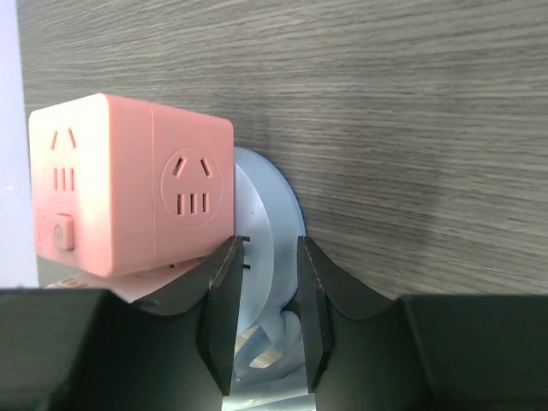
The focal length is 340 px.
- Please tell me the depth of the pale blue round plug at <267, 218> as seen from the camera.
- 5.7 inches
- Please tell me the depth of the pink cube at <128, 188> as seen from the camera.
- 4.2 inches
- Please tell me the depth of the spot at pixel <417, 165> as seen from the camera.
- 5.1 inches
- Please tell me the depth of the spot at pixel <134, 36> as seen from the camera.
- 8.9 inches
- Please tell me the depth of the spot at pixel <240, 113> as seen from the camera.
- 7.1 inches
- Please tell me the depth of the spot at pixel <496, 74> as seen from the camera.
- 4.3 inches
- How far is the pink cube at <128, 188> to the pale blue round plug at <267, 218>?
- 2.3 inches
